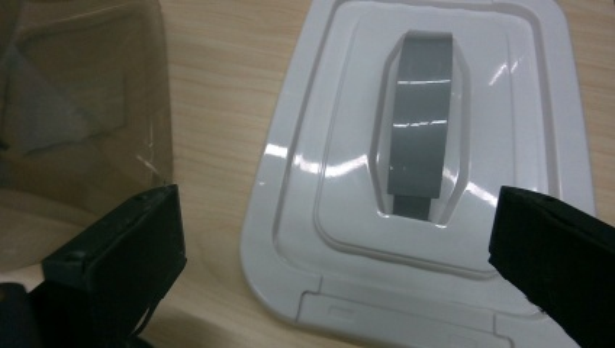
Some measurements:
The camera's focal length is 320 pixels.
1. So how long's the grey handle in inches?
About 3.7 in
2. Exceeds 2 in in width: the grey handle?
No
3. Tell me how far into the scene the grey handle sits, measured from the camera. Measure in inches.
About 5.7 in
